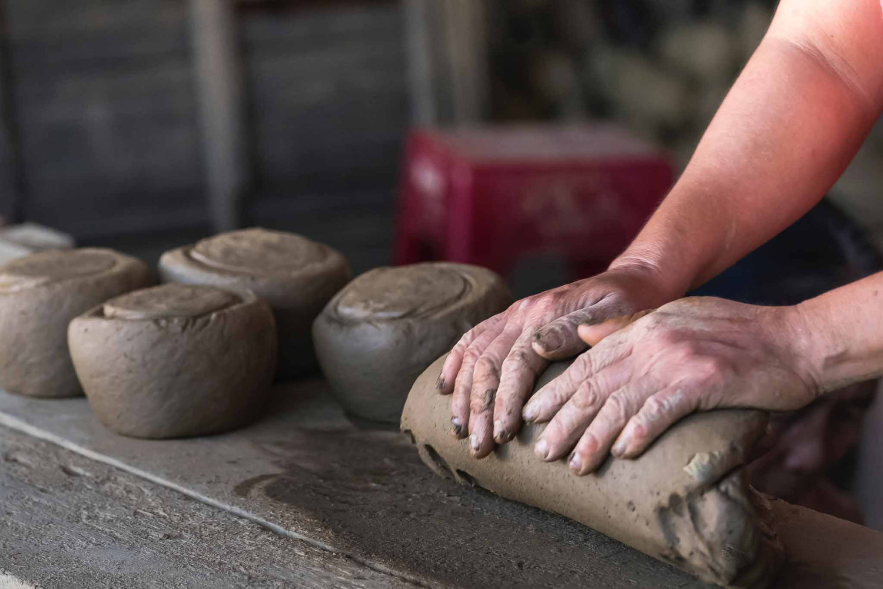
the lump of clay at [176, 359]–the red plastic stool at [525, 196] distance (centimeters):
88
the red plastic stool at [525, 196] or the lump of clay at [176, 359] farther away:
red plastic stool
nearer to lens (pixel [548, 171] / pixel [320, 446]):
pixel [320, 446]
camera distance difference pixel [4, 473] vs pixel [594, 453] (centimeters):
15
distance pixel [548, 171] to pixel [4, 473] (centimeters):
98
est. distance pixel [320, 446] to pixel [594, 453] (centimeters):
26
